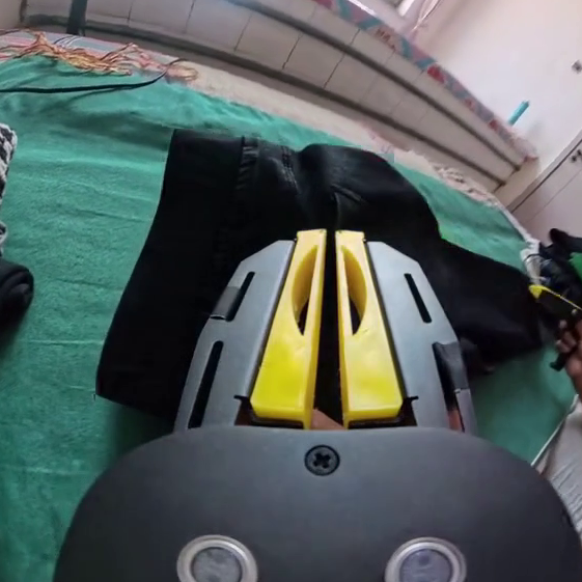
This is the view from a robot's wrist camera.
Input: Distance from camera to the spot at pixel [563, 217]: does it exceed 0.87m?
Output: yes
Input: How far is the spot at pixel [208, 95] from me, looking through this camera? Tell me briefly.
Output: Around 0.60m.
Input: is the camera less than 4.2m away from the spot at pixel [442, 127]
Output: yes
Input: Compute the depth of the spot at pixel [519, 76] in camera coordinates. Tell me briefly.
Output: Close to 2.14m.
